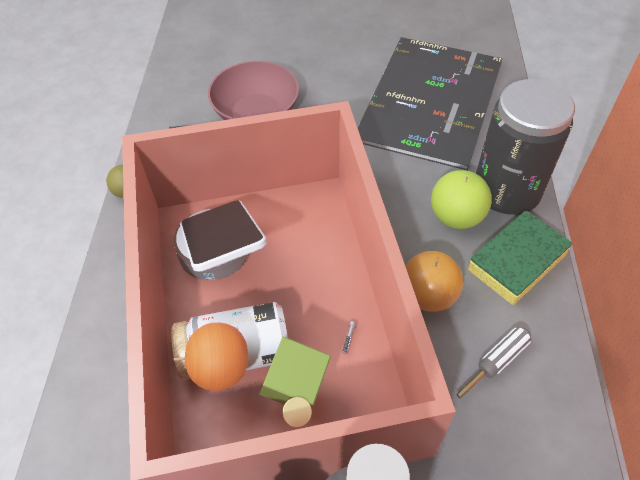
**Does the phone at (221,235) fall at a range of less than 0.9m from the camera?
A. Yes
B. No**
A.

**Find the distance between the block at (295,372) and the camera.
A. 2.270m
B. 0.551m
C. 0.272m
D. 1.119m**
B.

**Taking depth into account, what's the distance between the surface at (336,258) and the surface at (533,283)?
A. 0.225m
B. 0.480m
C. 0.050m
D. 0.106m**
A.

**How far into the scene is the sponge at (519,256), counting from the camera?
A. 1.042m
B. 0.696m**
B.

**depth of the bowl at (252,90)
A. 0.897m
B. 1.255m**
A.

**Find the depth of the surface at (533,283).
A. 0.689m
B. 1.040m
C. 0.456m**
A.

